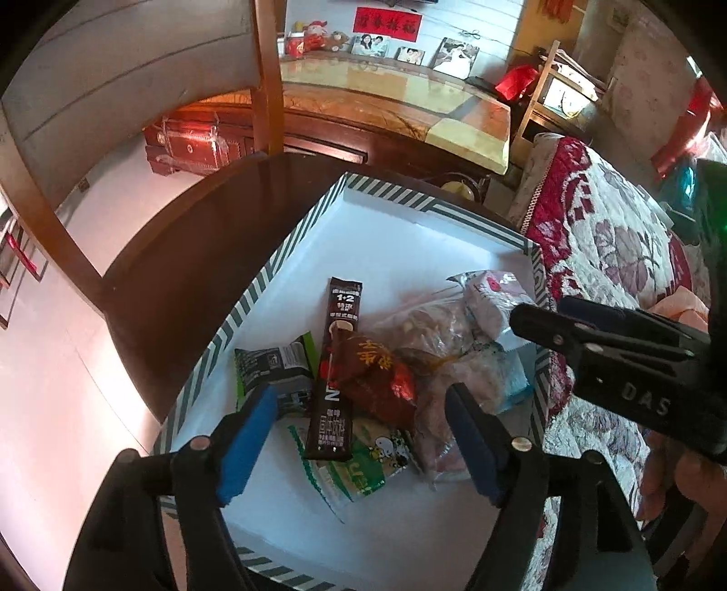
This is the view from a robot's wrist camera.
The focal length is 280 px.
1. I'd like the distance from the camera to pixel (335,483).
approx. 13.2 cm
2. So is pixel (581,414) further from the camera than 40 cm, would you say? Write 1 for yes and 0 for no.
0
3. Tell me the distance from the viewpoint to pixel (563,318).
approx. 10.7 cm
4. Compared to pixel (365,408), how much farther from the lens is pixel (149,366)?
approx. 2.6 cm
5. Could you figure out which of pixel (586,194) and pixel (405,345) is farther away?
pixel (586,194)
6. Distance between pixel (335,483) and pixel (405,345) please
approx. 9.3 cm
